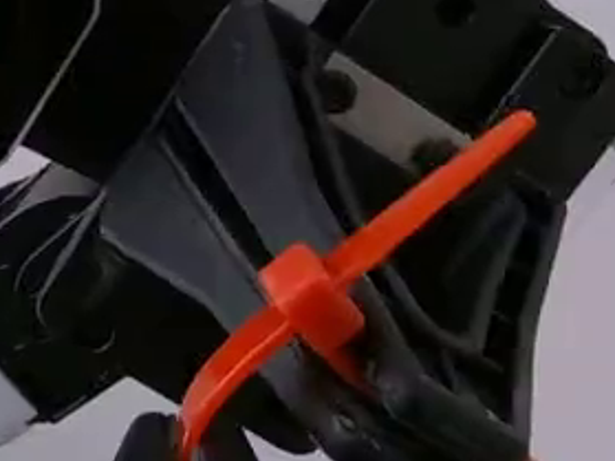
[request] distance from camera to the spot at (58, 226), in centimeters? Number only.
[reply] 23.8
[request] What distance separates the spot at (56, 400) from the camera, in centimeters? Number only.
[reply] 25.3
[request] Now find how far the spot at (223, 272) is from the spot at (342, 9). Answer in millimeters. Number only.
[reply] 66
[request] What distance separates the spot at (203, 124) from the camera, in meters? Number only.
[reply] 0.130
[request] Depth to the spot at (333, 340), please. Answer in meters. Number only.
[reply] 0.087
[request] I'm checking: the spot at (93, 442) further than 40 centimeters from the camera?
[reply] Yes.
